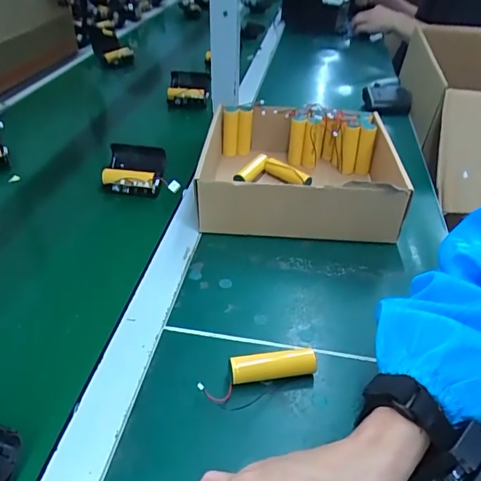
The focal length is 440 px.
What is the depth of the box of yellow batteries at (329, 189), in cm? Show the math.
Edge pixels: (194, 175), (413, 188)
Physical size: about 29.4 cm
Size in pixels = sqrt((413 - 194)^2 + (188 - 175)^2) = 219 px
Distance = focal length * physical size / size in pixels = 440 * 29.4 / 219 = 59.1 cm
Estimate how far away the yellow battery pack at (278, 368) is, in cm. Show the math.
Edge pixels: (231, 371), (316, 359)
Physical size: about 7.3 cm
Size in pixels = sqrt((316 - 231)^2 + (371 - 359)^2) = 86 px
Distance = focal length * physical size / size in pixels = 440 * 7.3 / 86 = 37.3 cm
